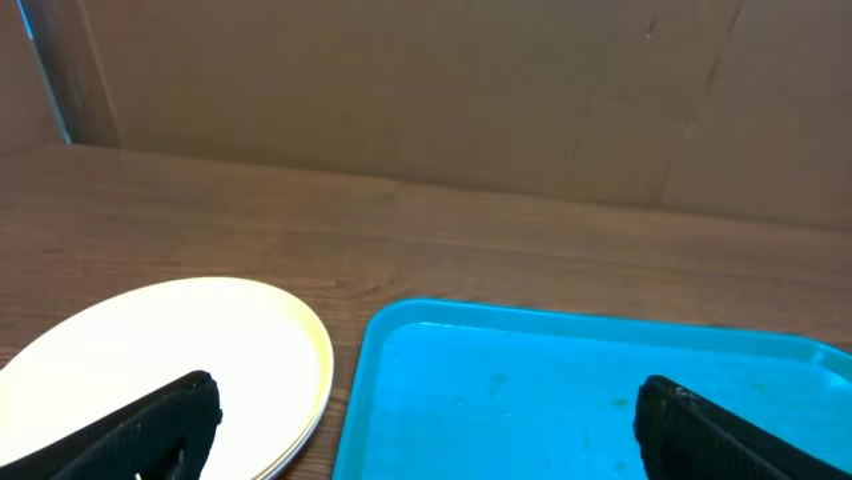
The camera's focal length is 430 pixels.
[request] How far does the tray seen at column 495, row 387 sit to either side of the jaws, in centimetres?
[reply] right 4.9
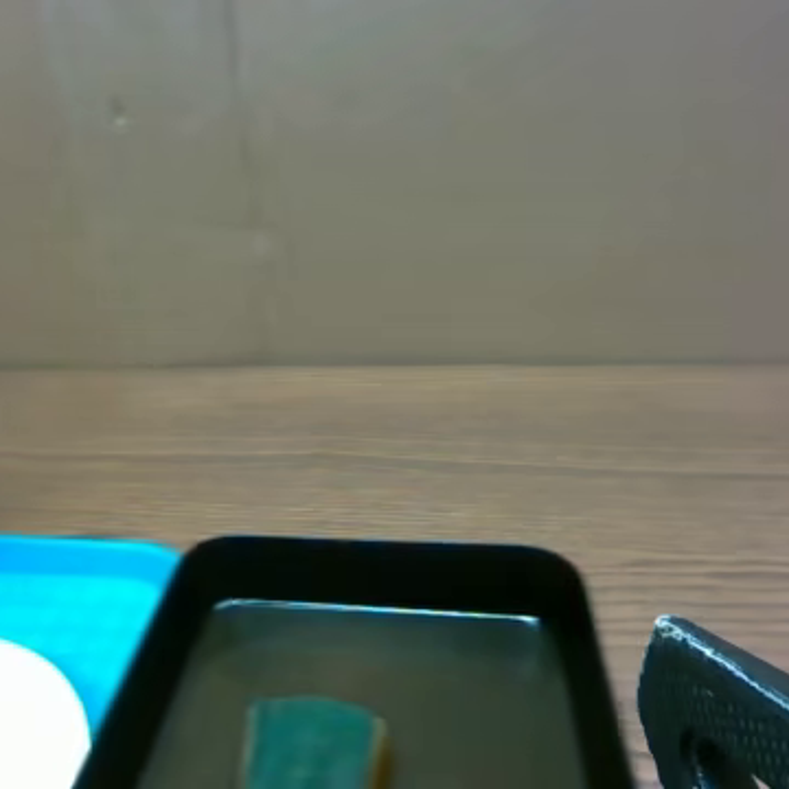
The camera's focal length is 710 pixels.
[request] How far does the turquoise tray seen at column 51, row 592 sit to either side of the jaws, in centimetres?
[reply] left 13.5
